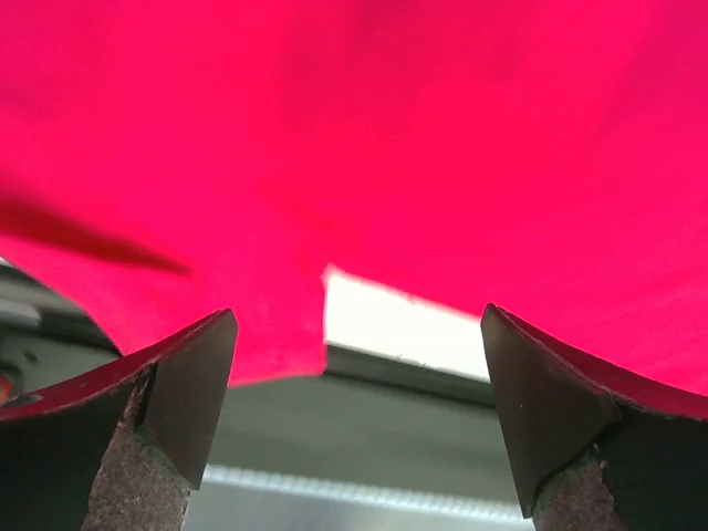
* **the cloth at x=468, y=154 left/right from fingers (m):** 0.06 to the right
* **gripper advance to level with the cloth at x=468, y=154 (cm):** 12
